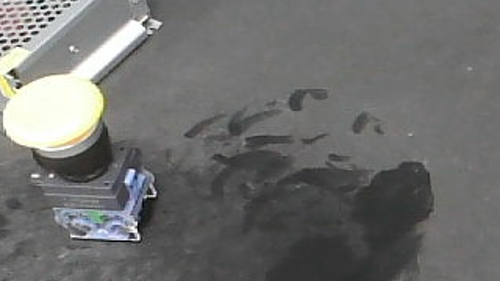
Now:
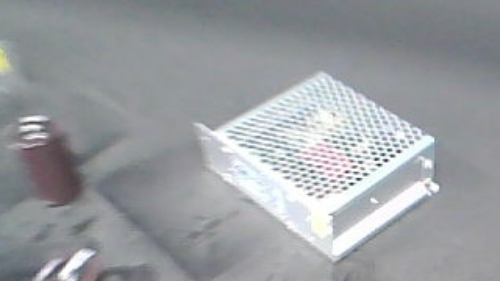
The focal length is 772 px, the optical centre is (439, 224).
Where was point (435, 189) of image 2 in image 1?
[156, 26]
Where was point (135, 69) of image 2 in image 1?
out of view
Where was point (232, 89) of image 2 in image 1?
out of view
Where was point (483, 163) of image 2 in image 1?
out of view
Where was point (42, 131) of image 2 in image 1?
out of view
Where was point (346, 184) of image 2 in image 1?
[27, 35]
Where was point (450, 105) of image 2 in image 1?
out of view
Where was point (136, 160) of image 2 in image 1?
out of view
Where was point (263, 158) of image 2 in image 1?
out of view
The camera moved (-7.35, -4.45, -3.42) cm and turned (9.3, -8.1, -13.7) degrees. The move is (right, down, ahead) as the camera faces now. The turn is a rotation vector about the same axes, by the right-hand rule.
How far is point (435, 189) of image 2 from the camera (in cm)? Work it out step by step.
Match in image 1: (156, 26)
Lens distortion: small
Corrected for the turn = (156, 26) rotated by (-9.3, 8.1, 13.7) degrees = (317, 115)
Parallax in x = 317 - 435 = -118 px
Pixels from centre = 317 - 439 = -122 px
Depth = (focal length × move right - pixels from centre × move ahead) / parallax = (772 × (-7.35) - (-122) × (-3.42)) / (-118) = (-5674.2 - 417.24) / (-118) = -6091.44 / (-118) = 51.6 cm
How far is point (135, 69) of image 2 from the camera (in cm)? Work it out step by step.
Match in image 1: out of view, so can't triangulate
Depth ≈ 61.9 cm
